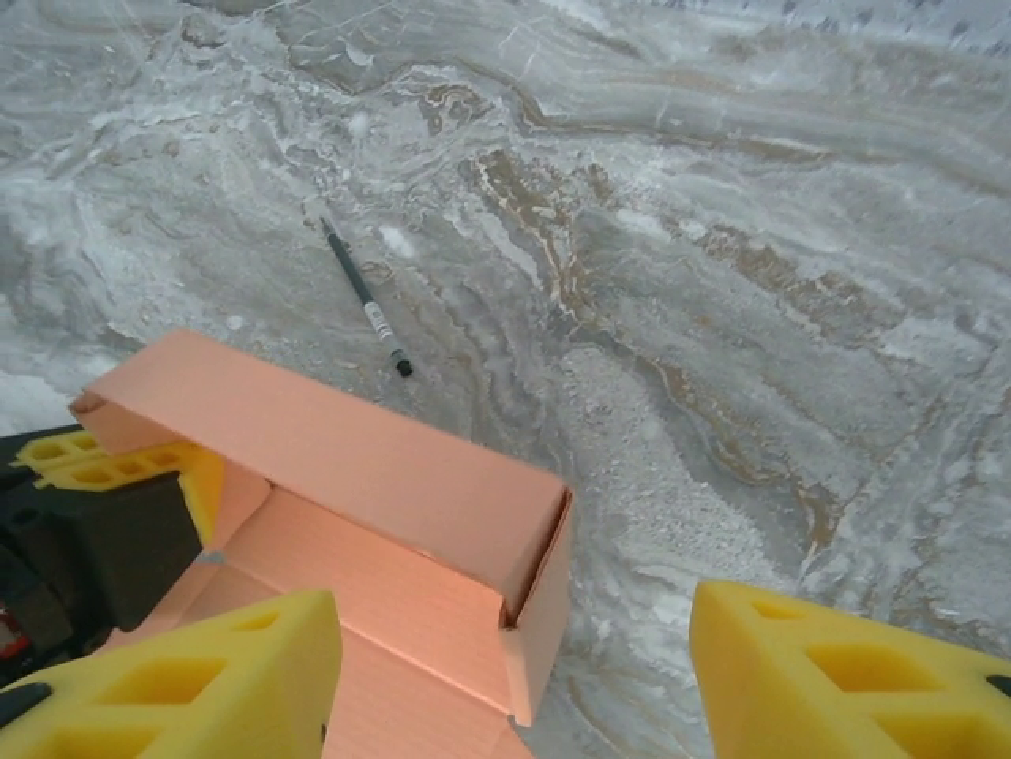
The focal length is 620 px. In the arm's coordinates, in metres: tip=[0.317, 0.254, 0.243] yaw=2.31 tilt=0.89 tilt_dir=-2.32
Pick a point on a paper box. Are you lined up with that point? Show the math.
Paper box: pixel (436, 536)
Where the gripper would land if it went straight down: (547, 641)
Error right in the picture ≈ -0.024 m
Error up in the picture ≈ 0.024 m
Picture right, in the arm's axes = (cos(yaw), sin(yaw)) = (cos(2.31), sin(2.31)) = (-0.674, 0.739)
Picture up, in the arm's axes = (-sin(yaw), cos(yaw)) = (-0.739, -0.674)
Move = error right × picture right + error up × picture up = -0.024 × (-0.674, 0.739) + 0.024 × (-0.739, -0.674) = (-0.002, -0.034) m
Goal = tip + move = (0.317, 0.254) + (-0.002, -0.034) = (0.315, 0.220) m
Distance to move = √((-0.002)² + (-0.034)²) = 0.034 m
Lined up (within 0.02 m)? 0.034 ≥ 0.02, so no
